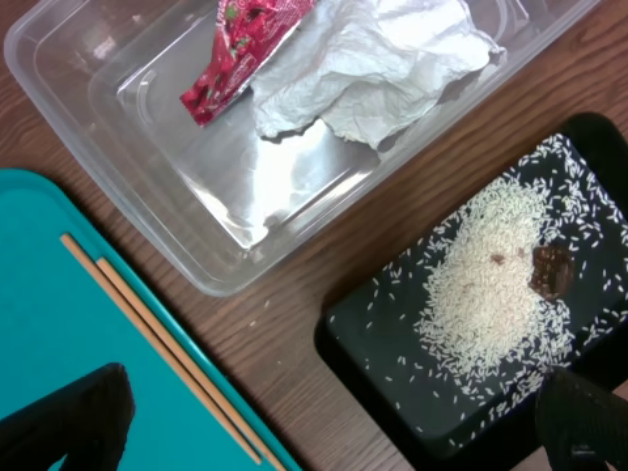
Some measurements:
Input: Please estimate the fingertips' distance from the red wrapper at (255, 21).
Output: 265 millimetres
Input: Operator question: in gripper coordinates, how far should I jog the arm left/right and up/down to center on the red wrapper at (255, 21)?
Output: 53 millimetres to the left, 83 millimetres up
